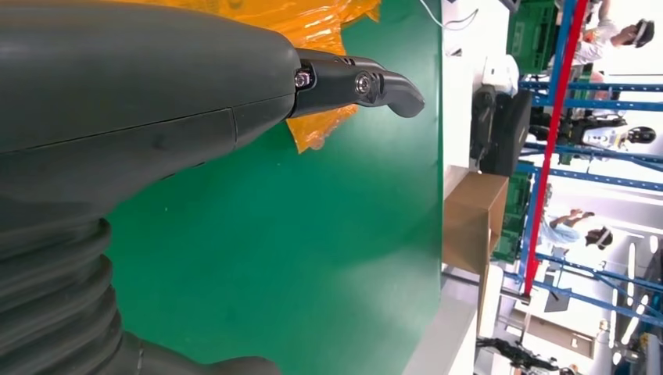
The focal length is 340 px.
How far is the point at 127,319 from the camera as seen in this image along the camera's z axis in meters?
0.281

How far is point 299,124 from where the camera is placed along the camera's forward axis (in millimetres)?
383

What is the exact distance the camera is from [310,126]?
0.394 m

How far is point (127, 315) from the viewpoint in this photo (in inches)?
10.99

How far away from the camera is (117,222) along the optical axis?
0.259 m
